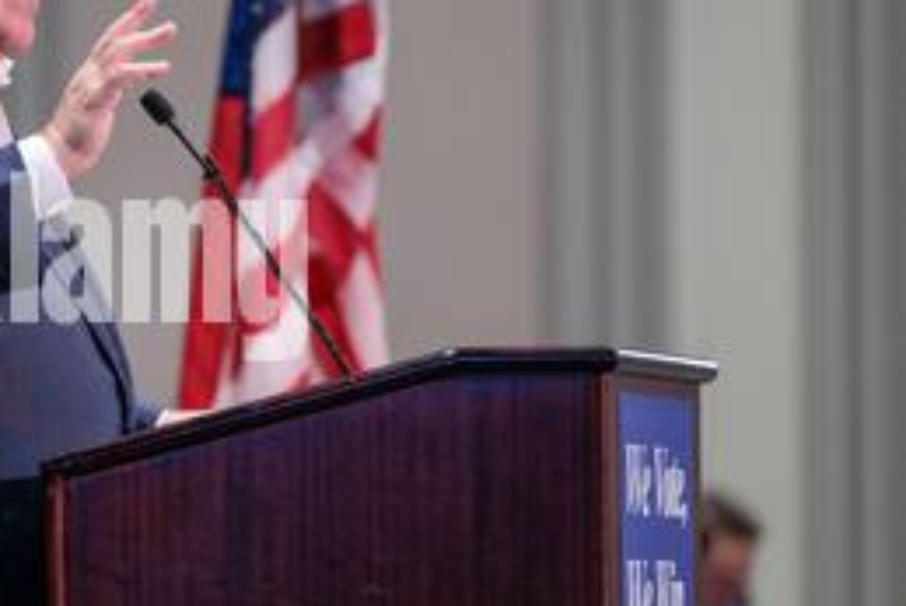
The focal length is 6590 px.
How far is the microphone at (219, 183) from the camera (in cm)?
683.6
